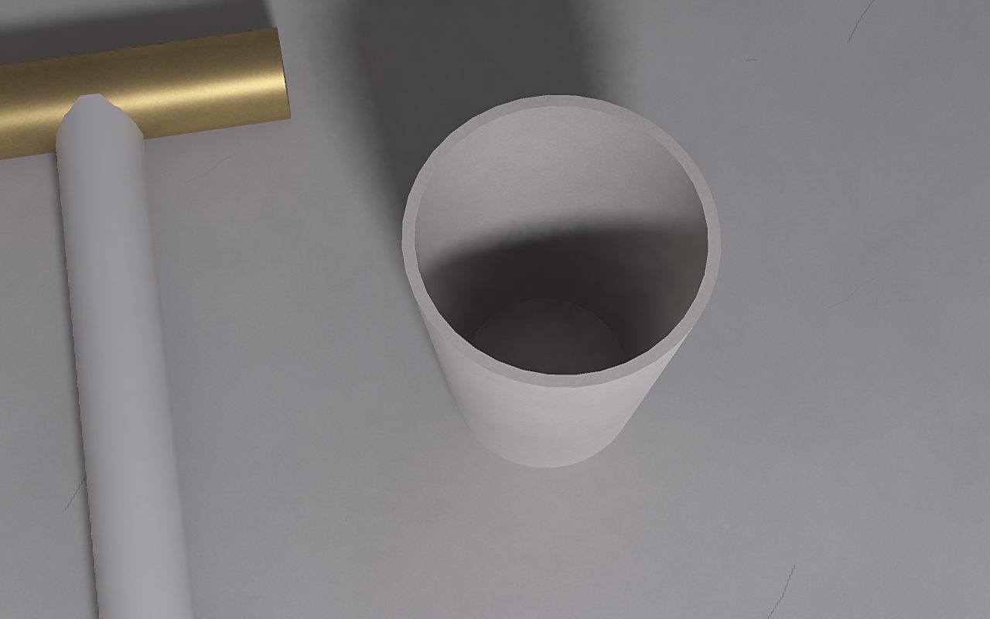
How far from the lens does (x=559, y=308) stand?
532 millimetres

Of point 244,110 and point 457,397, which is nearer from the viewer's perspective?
point 457,397

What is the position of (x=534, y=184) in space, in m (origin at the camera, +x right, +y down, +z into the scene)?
(0.010, -0.032, 0.479)

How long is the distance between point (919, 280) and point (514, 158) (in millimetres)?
143

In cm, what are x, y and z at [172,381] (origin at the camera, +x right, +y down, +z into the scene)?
(-9.0, 2.0, 52.7)

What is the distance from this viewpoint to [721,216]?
1.799 ft

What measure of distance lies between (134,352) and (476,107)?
5.08 inches

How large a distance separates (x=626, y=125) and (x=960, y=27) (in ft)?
0.561

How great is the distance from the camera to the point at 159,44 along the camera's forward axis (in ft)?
1.778

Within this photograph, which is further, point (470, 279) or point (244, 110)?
point (244, 110)

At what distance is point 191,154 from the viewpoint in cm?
55.3

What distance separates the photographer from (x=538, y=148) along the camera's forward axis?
1.524 feet

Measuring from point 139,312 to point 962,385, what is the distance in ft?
0.755

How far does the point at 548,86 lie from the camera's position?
0.563 metres

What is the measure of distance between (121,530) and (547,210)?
138mm

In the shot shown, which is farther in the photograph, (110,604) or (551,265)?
(551,265)

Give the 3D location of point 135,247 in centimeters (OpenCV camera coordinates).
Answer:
(-9.9, -1.7, 51.7)

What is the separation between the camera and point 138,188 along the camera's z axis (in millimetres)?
527

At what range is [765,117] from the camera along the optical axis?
0.560m

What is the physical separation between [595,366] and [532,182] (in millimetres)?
71

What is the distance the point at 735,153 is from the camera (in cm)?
55.6
